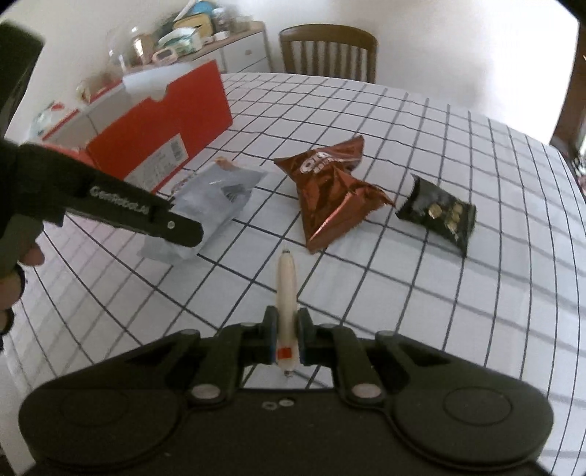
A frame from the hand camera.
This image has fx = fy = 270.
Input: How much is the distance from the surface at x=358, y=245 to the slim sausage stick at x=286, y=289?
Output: Roughly 9.6 centimetres
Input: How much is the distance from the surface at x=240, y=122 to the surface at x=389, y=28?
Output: Roughly 82.7 centimetres
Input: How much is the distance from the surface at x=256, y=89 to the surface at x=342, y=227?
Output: Roughly 36.7 centimetres
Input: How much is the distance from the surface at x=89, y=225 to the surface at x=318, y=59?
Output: Roughly 104.6 centimetres
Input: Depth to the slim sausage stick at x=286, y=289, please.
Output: Roughly 14.3 centimetres
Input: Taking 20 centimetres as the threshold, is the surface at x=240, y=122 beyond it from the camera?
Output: Yes
